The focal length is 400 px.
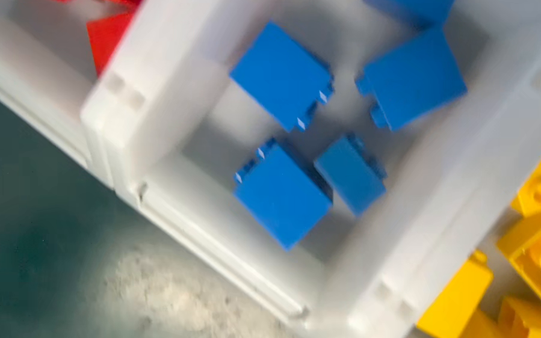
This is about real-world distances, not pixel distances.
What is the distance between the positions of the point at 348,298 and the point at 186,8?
119 millimetres

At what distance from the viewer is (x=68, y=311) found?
0.846 feet

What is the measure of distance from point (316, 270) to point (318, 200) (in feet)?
0.141

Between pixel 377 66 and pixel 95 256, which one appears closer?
pixel 377 66

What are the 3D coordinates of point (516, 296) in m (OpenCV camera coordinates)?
(0.136, 0.065, 0.213)

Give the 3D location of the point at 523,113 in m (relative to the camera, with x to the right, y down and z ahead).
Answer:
(0.089, -0.018, 0.134)

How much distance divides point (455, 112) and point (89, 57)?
194mm

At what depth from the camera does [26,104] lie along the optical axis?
8.02 inches

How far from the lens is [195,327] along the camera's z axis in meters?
0.247

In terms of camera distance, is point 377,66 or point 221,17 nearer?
point 221,17

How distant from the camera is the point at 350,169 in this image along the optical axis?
0.616 feet

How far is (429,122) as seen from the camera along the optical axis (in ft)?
0.672

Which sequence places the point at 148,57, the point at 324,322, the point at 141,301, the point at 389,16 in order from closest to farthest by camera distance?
the point at 148,57
the point at 324,322
the point at 389,16
the point at 141,301

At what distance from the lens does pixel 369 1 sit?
20.1 centimetres

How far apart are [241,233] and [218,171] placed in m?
0.043

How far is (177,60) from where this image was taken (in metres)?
0.150

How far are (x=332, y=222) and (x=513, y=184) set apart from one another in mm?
103

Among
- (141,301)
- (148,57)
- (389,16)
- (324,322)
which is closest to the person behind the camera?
(148,57)

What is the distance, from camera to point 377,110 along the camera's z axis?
0.189 meters

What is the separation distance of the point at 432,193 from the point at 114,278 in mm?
193

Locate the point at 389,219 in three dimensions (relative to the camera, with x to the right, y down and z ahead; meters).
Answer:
(0.053, 0.020, 0.175)

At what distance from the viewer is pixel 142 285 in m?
0.249

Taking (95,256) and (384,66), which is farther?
(95,256)
